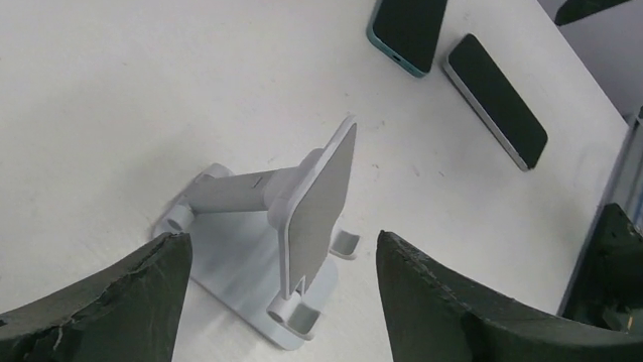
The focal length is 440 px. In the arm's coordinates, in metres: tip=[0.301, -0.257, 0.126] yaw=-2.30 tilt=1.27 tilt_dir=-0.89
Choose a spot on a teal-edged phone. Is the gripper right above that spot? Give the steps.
Teal-edged phone: pixel (410, 9)
Going straight down, the gripper lands at: (190, 283)
Gap right in the image ≈ 0.190 m
Gap up in the image ≈ 0.269 m
Image right, in the arm's axes = (cos(yaw), sin(yaw)) = (cos(-2.30), sin(-2.30)) = (-0.666, -0.746)
Image up, in the arm's axes = (-sin(yaw), cos(yaw)) = (0.746, -0.666)
Move = gap right · image right + gap up · image up = 0.190 · (-0.666, -0.746) + 0.269 · (0.746, -0.666) = (0.074, -0.321) m
New position = tip + move = (0.301, -0.257) + (0.074, -0.321) = (0.375, -0.578) m
Length of the move = √(0.074² + (-0.321)²) = 0.329 m
Lined up (within 0.02 m)? 0.329 ≥ 0.02, so no
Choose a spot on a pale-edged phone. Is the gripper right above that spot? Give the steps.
Pale-edged phone: pixel (495, 99)
Going straight down, the gripper lands at: (190, 283)
Gap right in the image ≈ 0.294 m
Gap up in the image ≈ 0.201 m
Image right, in the arm's axes = (cos(yaw), sin(yaw)) = (cos(-2.30), sin(-2.30)) = (-0.666, -0.746)
Image up, in the arm's axes = (-sin(yaw), cos(yaw)) = (0.746, -0.666)
Move = gap right · image right + gap up · image up = 0.294 · (-0.666, -0.746) + 0.201 · (0.746, -0.666) = (-0.046, -0.353) m
New position = tip + move = (0.301, -0.257) + (-0.046, -0.353) = (0.255, -0.610) m
Length of the move = √((-0.046)² + (-0.353)²) = 0.356 m
Lined up (within 0.02 m)? 0.356 ≥ 0.02, so no
